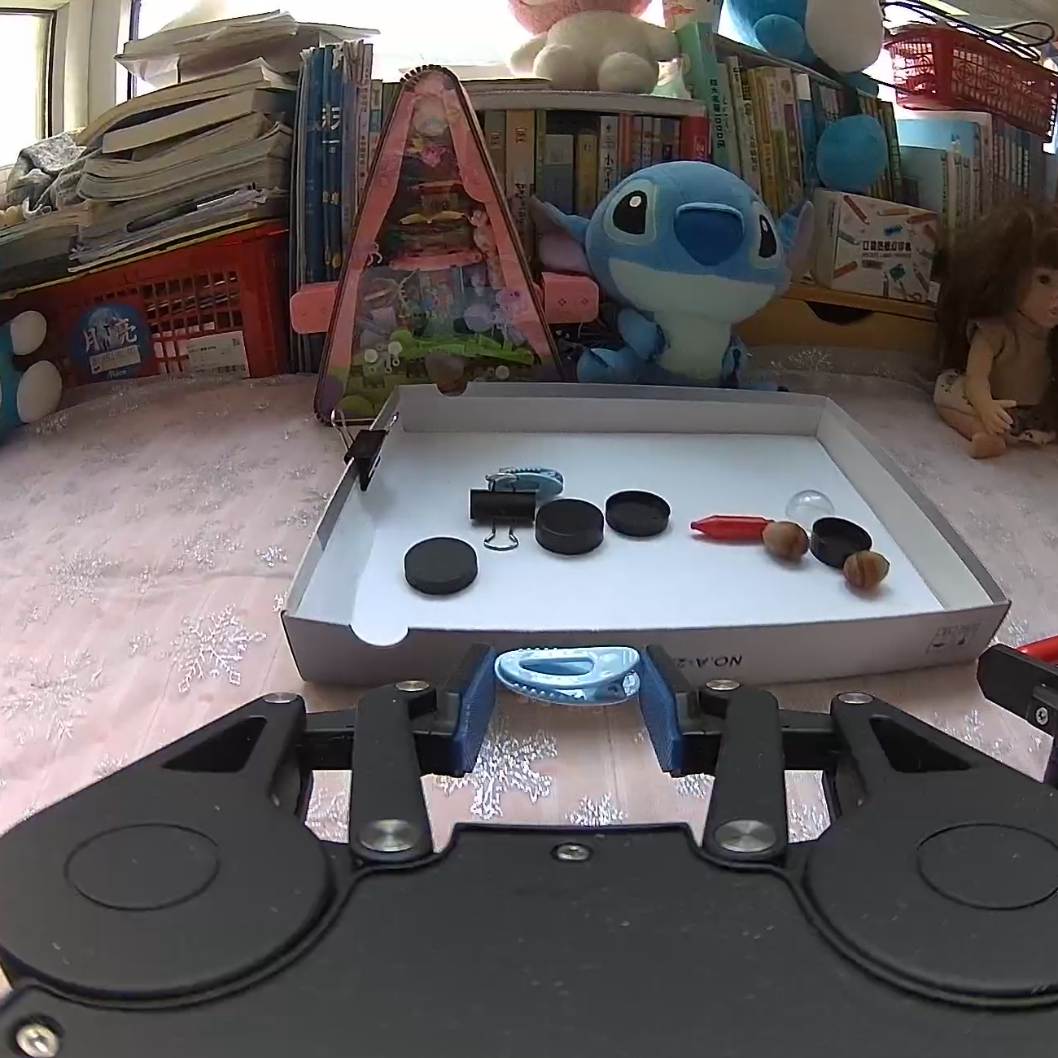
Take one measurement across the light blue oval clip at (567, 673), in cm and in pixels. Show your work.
Physical size ≈ 1.3 cm
Endpoints: (567, 649), (569, 704)
Apparent size = √((569 − 567)² + (704 − 649)²) = 55 px
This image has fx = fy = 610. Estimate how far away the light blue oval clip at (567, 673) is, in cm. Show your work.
Depth = focal length × physical size / apparent size = 610 × 1.3 / 55 = 14.4 cm
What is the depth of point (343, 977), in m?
0.038
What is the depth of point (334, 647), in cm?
20.1
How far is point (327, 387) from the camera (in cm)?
40.2
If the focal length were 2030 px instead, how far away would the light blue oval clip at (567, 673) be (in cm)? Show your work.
Depth = focal length × physical size / apparent size = 2030 × 1.3 / 55 = 48.0 cm
